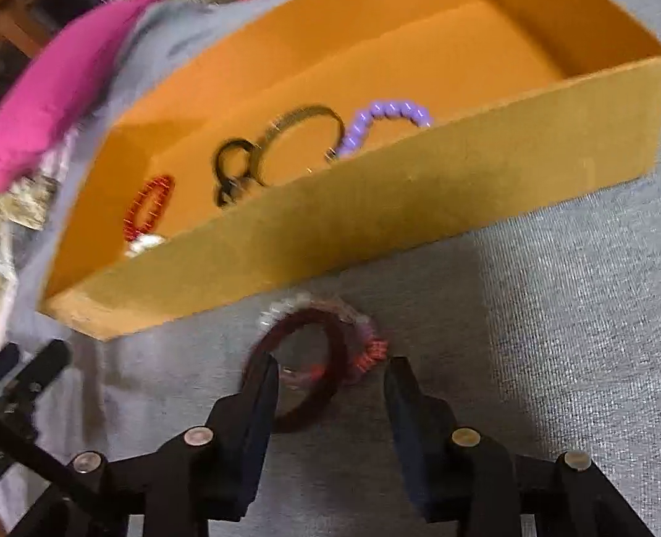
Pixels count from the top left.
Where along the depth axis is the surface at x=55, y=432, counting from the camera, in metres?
Approximately 0.25 m
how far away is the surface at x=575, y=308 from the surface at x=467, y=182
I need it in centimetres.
Approximately 6 cm
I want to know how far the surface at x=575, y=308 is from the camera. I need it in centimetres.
Approximately 12 cm
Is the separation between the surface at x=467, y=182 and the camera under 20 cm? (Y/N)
Y
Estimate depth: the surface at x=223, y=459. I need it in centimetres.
Approximately 8 cm
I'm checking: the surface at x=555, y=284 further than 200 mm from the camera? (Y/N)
N
